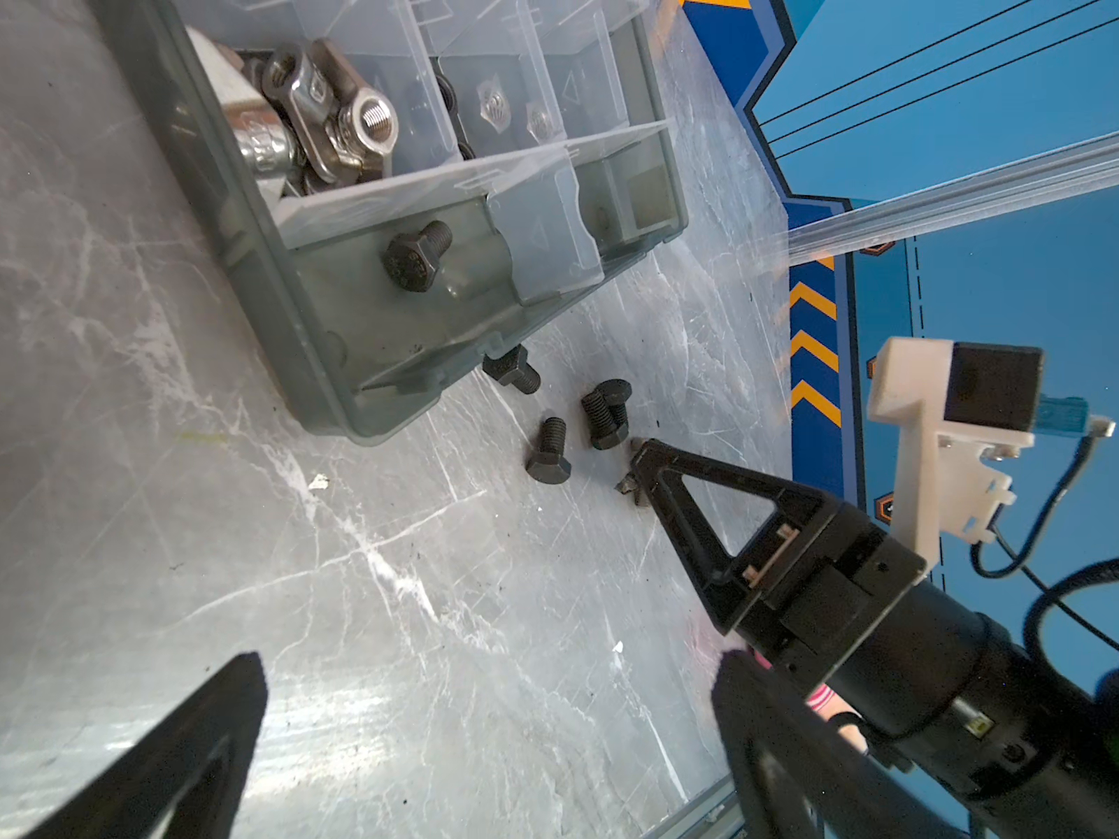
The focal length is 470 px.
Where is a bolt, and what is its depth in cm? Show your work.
Location: (548, 467)
Edge pixels: (542, 482), (565, 425)
Apparent size = √((565 − 542)² + (482 − 425)²) = 61 px
Actual size ≈ 3.5 cm
Distance = focal length × actual size ÷ apparent size = 470 × 3.5 ÷ 61 = 27.0 cm
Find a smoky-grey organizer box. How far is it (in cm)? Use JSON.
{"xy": [567, 202], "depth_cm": 22.7}
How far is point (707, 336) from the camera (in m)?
0.481
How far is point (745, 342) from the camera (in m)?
0.567
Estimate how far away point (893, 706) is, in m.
0.171
